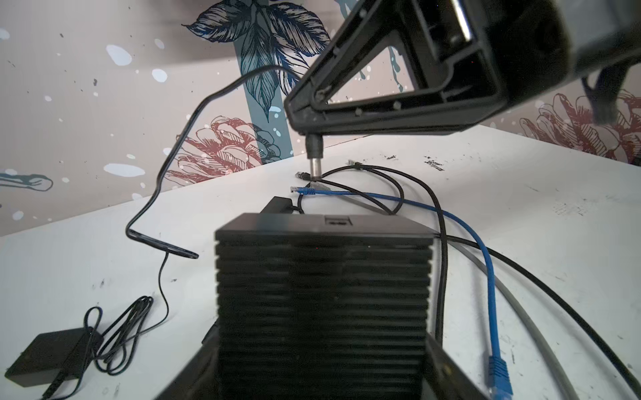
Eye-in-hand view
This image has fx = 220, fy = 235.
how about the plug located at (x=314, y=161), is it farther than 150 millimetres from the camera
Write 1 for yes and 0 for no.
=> 0
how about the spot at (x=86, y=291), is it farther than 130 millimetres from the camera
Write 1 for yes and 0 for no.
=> 1
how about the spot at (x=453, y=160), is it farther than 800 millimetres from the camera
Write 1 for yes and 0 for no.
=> 0
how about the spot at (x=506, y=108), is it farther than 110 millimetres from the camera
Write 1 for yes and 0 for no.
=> 0
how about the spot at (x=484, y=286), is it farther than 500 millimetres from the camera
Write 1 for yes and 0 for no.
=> 0
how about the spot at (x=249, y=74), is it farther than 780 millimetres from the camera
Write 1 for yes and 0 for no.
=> 0
